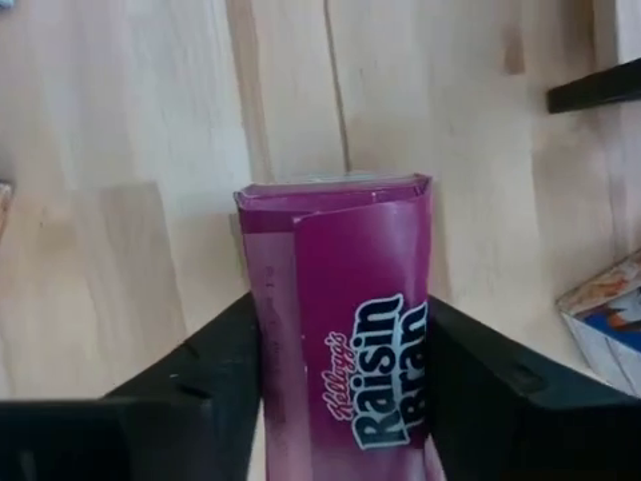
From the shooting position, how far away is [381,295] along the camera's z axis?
0.083 meters

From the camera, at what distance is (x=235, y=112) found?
0.199 meters

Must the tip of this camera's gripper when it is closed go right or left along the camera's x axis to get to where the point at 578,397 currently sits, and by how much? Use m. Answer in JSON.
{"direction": "right", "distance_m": 0.028}

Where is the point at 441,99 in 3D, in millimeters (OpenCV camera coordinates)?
(56, -65, 202)

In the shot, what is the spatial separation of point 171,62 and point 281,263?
0.153m

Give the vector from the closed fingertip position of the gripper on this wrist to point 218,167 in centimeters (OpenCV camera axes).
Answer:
(-5.4, -5.2, 9.2)

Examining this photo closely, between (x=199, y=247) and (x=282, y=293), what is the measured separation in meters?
0.132

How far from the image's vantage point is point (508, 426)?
6.3cm

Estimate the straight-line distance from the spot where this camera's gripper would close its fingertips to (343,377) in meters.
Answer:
0.025

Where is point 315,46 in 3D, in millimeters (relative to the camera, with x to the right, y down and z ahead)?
(-2, -88, 196)

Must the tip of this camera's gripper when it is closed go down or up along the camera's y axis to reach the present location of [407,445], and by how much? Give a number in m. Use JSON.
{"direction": "down", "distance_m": 0.024}

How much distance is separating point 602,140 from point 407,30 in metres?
0.106

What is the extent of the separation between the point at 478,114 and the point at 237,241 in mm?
128

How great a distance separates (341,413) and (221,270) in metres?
0.133

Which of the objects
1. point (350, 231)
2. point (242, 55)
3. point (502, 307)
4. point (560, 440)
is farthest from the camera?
point (502, 307)

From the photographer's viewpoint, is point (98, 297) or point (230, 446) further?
point (98, 297)

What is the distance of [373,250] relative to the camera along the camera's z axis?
82 mm

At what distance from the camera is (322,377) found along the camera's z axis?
86 mm

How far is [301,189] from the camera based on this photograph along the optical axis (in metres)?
0.087

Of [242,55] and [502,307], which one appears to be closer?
[242,55]

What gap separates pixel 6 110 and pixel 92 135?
0.042 m

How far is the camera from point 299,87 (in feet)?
0.651

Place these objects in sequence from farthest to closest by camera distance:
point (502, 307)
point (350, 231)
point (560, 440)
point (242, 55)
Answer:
point (502, 307), point (242, 55), point (350, 231), point (560, 440)

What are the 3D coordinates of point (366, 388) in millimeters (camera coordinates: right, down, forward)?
(9, 29, 87)

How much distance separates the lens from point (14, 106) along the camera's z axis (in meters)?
0.194

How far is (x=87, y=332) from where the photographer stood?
0.690 ft
